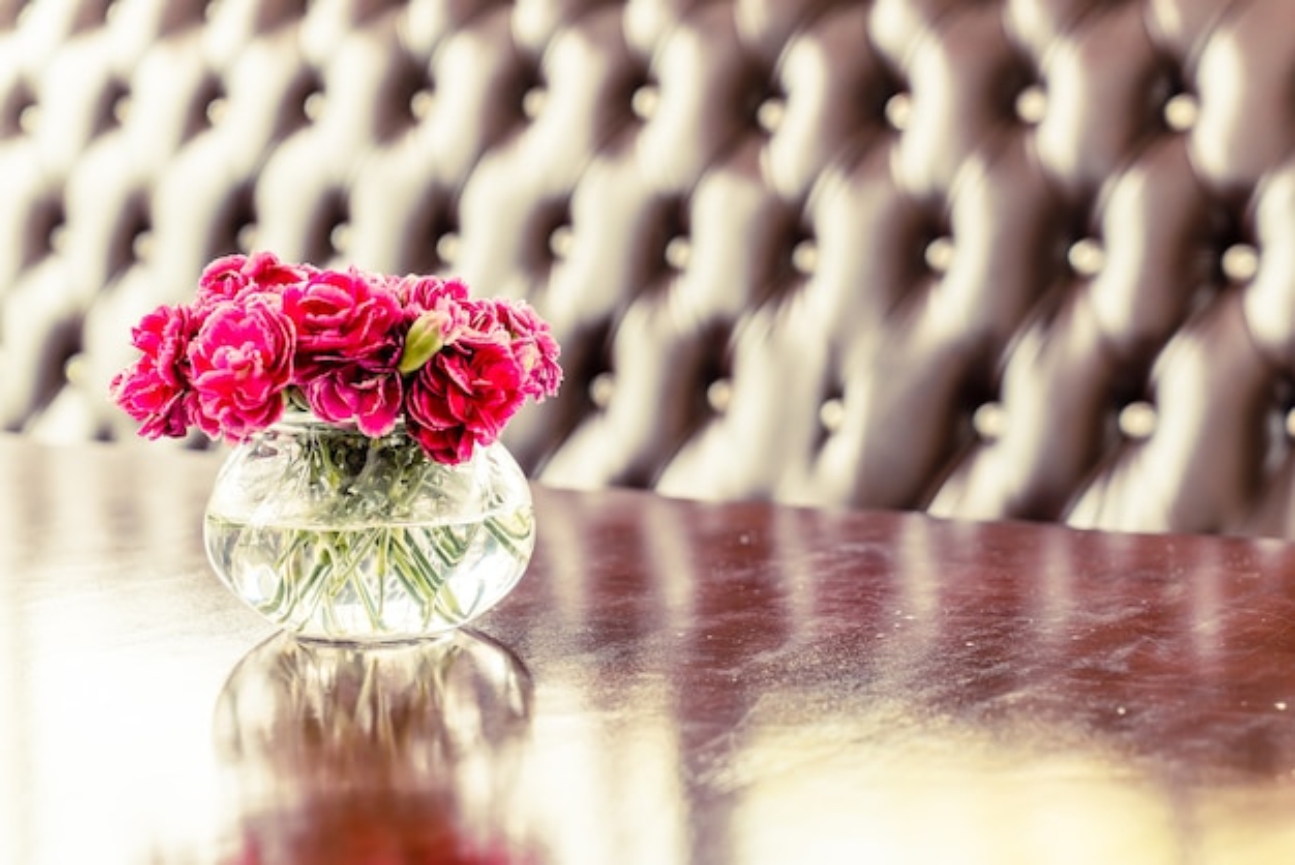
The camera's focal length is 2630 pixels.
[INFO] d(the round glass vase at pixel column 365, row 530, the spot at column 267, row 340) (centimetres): 8.9
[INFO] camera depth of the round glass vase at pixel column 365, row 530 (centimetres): 99.2
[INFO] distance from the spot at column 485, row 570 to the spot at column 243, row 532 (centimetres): 9.4
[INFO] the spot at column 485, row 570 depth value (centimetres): 101.6
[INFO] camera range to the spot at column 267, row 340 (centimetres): 94.5
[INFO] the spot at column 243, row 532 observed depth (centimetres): 100.8
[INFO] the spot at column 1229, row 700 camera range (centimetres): 94.6
